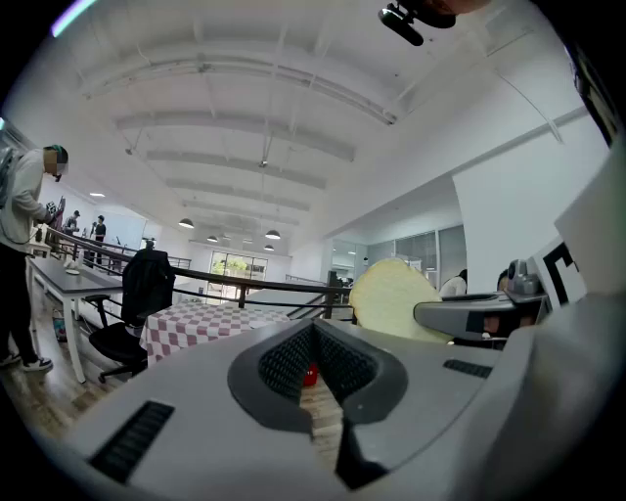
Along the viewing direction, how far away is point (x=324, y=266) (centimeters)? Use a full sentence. The distance from the camera to point (x=324, y=266) is 430.1cm.
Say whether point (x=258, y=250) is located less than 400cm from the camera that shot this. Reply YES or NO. NO.
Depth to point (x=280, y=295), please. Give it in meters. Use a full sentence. From where the picture was taken, point (x=280, y=295) is about 2.855m away.
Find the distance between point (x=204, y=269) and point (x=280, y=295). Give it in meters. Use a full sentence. The segment joining point (x=204, y=269) and point (x=280, y=295) has a length of 5.247m.
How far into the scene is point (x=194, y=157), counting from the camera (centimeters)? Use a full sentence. Point (x=194, y=157) lies at roughly 291.7cm from the camera.
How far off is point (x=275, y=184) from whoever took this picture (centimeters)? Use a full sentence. Relative to the camera, point (x=275, y=184) sits at a depth of 422.8cm.
